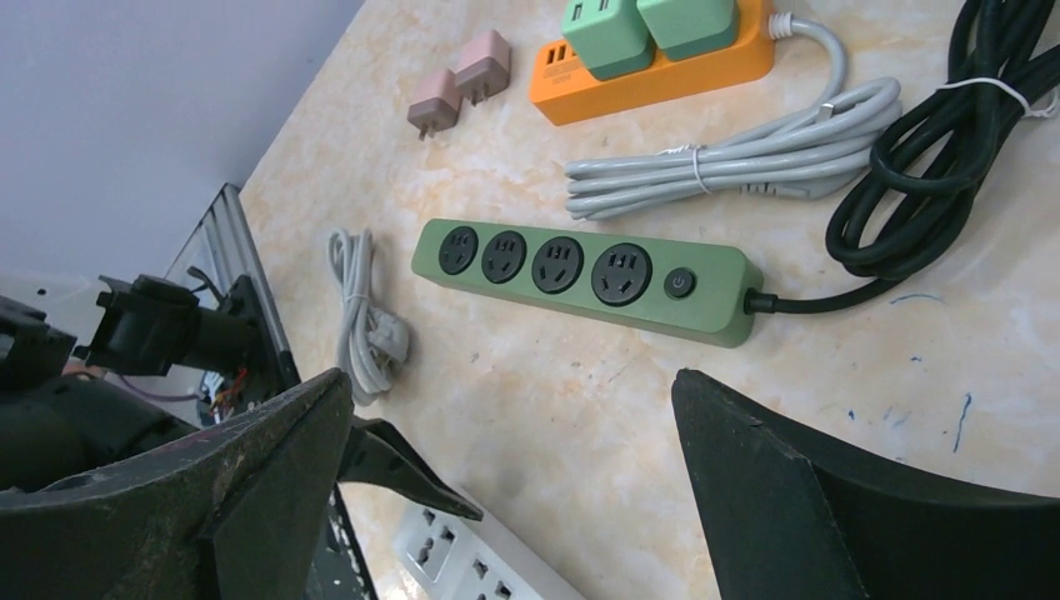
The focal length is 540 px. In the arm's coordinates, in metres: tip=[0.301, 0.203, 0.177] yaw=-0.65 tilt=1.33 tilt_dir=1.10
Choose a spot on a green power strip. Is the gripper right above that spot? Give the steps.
Green power strip: pixel (588, 275)
Where the gripper would land: (705, 449)
Gap right in the image ≈ -0.046 m
Gap up in the image ≈ 0.097 m
Image right, in the arm's axes = (cos(yaw), sin(yaw)) = (cos(-0.65), sin(-0.65)) = (0.796, -0.605)
Image up, in the arm's axes = (-sin(yaw), cos(yaw)) = (0.605, 0.796)
Move = gap right × image right + gap up × image up = -0.046 × (0.796, -0.605) + 0.097 × (0.605, 0.796) = (0.022, 0.105) m
New position = tip + move = (0.301, 0.203) + (0.022, 0.105) = (0.323, 0.308) m
Length of the move = √(0.022² + 0.105²) = 0.107 m
Lined up (within 0.02 m)? 0.107 ≥ 0.02, so no
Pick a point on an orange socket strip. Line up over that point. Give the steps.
Orange socket strip: pixel (663, 78)
Where the gripper would land: (705, 449)
Gap right in the image ≈ 0.012 m (measured parallel to the ground, though from here the point appears left of the landing spot)
Gap up in the image ≈ 0.215 m
Image right, in the arm's axes = (cos(yaw), sin(yaw)) = (cos(-0.65), sin(-0.65)) = (0.796, -0.605)
Image up, in the arm's axes = (-sin(yaw), cos(yaw)) = (0.605, 0.796)
Move = gap right × image right + gap up × image up = 0.012 × (0.796, -0.605) + 0.215 × (0.605, 0.796) = (0.140, 0.164) m
New position = tip + move = (0.301, 0.203) + (0.140, 0.164) = (0.441, 0.367) m
Length of the move = √(0.140² + 0.164²) = 0.216 m
Lined up already (within 0.02 m)? 0.216 ≥ 0.02, so no
